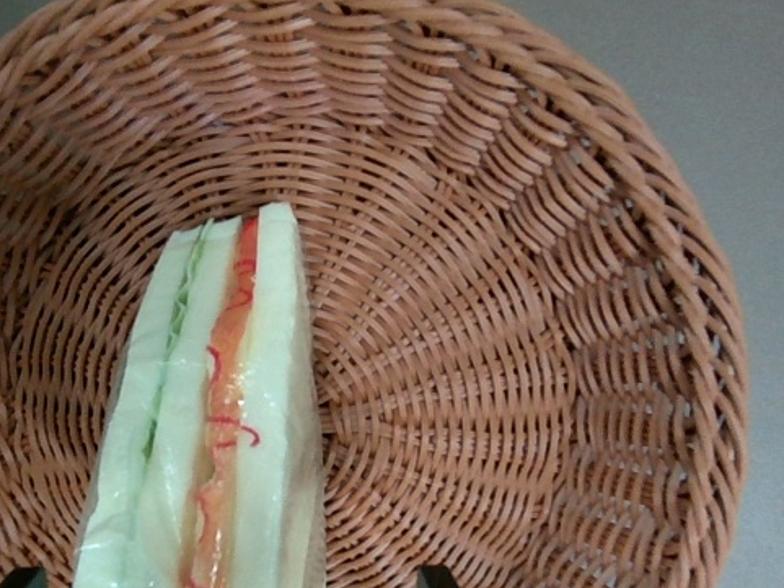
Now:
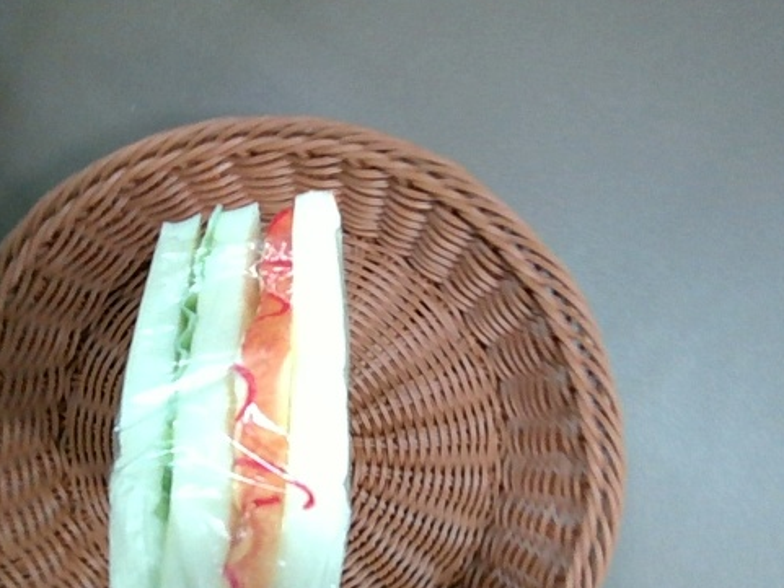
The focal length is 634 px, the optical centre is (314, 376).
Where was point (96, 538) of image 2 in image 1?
[33, 472]
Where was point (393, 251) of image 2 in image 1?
[485, 197]
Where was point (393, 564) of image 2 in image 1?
[388, 586]
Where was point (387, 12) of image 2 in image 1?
out of view
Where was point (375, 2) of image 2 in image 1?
out of view
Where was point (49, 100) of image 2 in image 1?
out of view
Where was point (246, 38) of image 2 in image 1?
out of view
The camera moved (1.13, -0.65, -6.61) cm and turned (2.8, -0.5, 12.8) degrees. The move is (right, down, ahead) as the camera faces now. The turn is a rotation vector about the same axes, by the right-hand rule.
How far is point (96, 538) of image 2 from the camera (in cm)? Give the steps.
In image 1: (33, 472)
Lens distortion: small
Without the rotation = (33, 472) rotated by (-2.8, 0.5, -12.8) degrees = (68, 563)
Disparity in x = 68 - 96 = -28 px
Pixels from centre = 68 - 314 = -246 px
Depth = (focal length · move right - pixels from centre · move ahead) / disparity = (634 · 1.13 - (-246) · (-6.61)) / (-28) = (716.42 - 1626.06) / (-28) = -909.64 / (-28) = 32.5 cm
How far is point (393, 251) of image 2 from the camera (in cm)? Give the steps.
In image 1: (485, 197)
Lens distortion: small
Without the rotation = (485, 197) rotated by (-2.8, 0.5, -12.8) degrees = (448, 196)
Disparity in x = 448 - 393 = 55 px
Pixels from centre = 448 - 314 = 134 px
Depth = (focal length · move right - pixels from centre · move ahead) / disparity = (634 · 1.13 - 134 · (-6.61)) / 55 = (716.42 - (-885.74)) / 55 = 1602.16 / 55 = 29.1 cm
